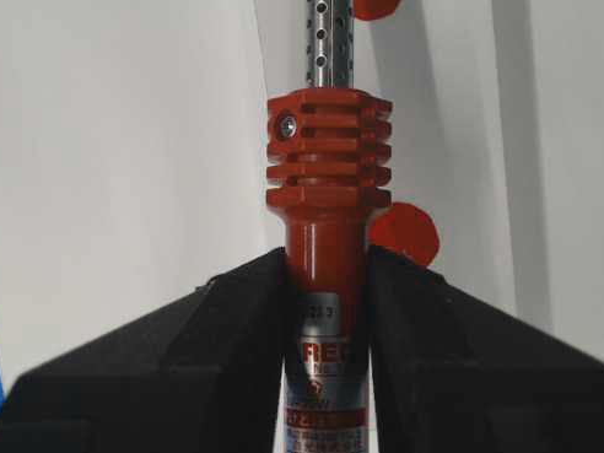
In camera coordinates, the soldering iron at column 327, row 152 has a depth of 14.6 cm.
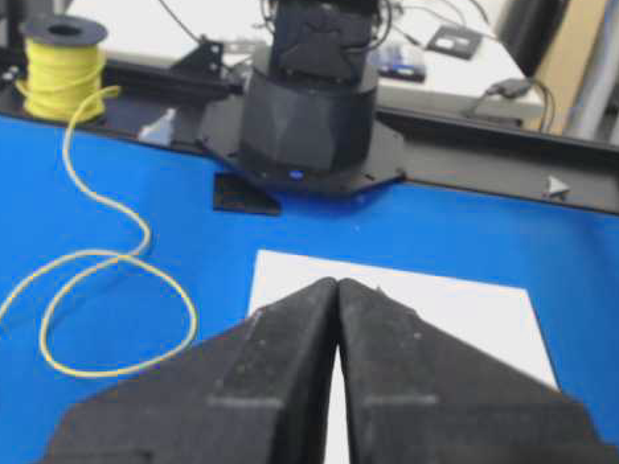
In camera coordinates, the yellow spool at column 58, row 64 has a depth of 79.5 cm.
